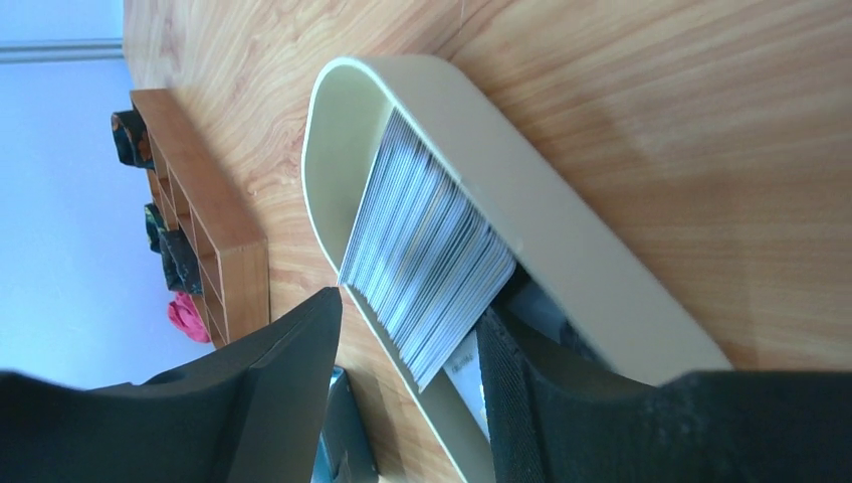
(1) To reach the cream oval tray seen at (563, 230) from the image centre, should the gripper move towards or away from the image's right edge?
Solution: towards
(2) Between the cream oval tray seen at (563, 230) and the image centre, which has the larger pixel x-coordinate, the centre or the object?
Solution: the object
